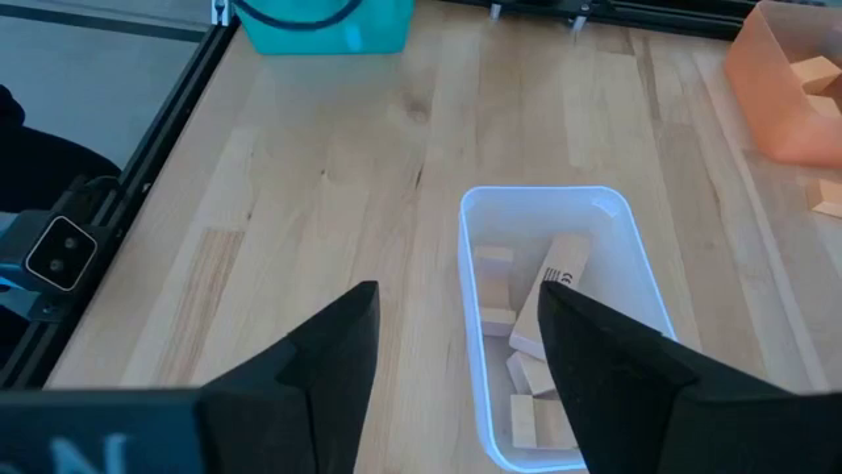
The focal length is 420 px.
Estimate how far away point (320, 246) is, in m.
0.354
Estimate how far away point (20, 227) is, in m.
0.283
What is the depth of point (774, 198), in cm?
41.8
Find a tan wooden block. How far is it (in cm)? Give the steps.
Location: (817, 71)
Edges: (810, 59), (826, 86)
Apparent size = √((826 - 810)² + (86 - 59)²) = 31 px
True size ≈ 3.6 cm
Distance = focal length × true size / apparent size = 420 × 3.6 / 31 = 48.8 cm
